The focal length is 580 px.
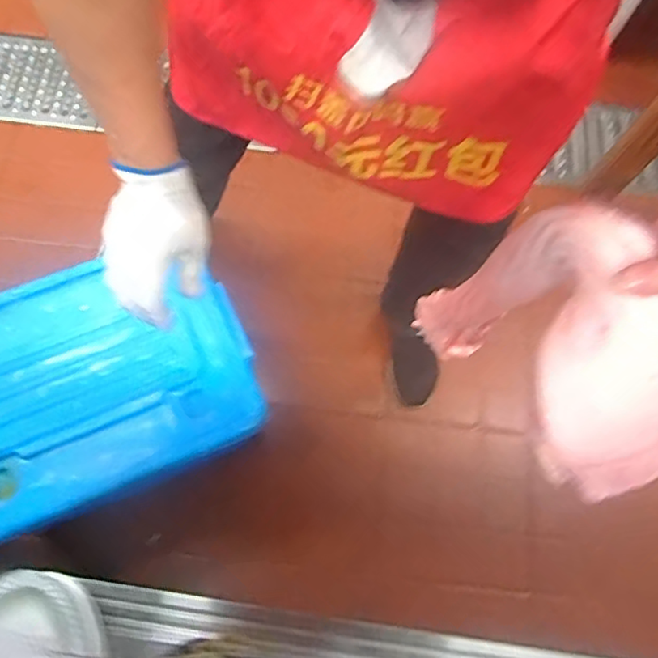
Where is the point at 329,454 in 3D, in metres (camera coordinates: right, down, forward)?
(-0.001, 0.252, 1.162)

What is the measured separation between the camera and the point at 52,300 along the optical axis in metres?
0.877

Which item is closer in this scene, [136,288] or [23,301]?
[136,288]

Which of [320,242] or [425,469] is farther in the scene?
[320,242]

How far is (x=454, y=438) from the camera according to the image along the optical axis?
4.004 feet

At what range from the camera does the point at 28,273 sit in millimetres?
1212

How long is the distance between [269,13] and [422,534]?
0.937 m

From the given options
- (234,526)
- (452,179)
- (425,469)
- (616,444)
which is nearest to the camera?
(616,444)

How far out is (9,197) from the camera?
1257 millimetres

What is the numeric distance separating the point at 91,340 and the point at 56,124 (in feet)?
2.367

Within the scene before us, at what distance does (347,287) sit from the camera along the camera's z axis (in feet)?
4.162

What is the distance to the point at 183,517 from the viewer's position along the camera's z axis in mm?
1065

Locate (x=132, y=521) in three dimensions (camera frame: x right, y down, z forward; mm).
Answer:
(-362, 355, 1041)

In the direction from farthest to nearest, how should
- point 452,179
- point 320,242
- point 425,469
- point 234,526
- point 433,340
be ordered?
point 320,242 → point 425,469 → point 234,526 → point 433,340 → point 452,179

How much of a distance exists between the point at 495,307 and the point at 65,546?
830mm

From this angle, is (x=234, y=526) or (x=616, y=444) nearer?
(x=616, y=444)

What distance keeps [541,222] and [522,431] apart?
2.441 ft

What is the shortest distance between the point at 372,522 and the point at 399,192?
0.674m

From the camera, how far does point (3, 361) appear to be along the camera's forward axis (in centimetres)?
85.0

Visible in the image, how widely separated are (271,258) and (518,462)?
66.5 cm

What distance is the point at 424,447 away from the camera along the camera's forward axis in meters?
1.207

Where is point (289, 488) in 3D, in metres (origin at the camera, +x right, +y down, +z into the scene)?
(-0.078, 0.311, 1.122)

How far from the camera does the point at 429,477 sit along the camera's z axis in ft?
3.877
